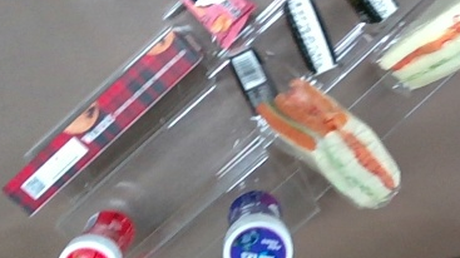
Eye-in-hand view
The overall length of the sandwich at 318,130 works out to 141mm.
